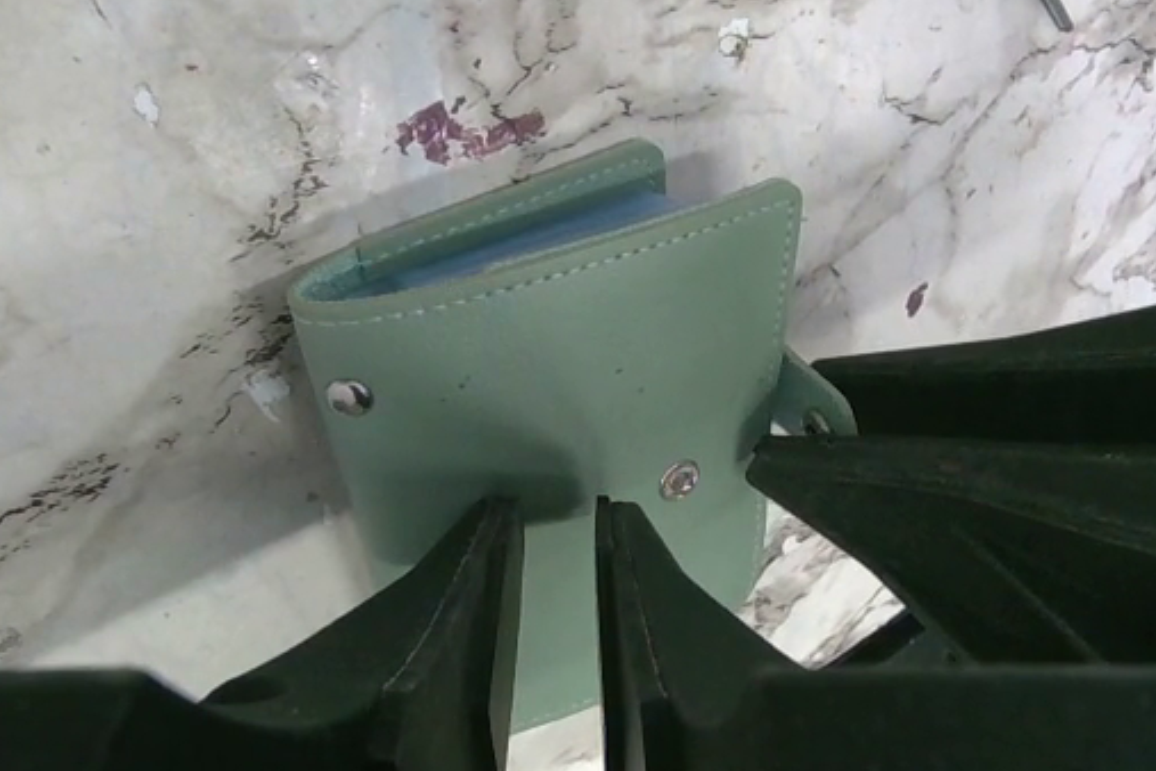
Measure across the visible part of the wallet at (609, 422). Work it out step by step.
Physical span ≈ 8.4 cm
Endpoints: (354, 516), (795, 355)
Span in the image = √((795 - 354)² + (516 - 355)²) = 469 px
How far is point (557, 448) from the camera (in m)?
0.147
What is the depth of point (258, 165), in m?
0.120
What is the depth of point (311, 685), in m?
0.072
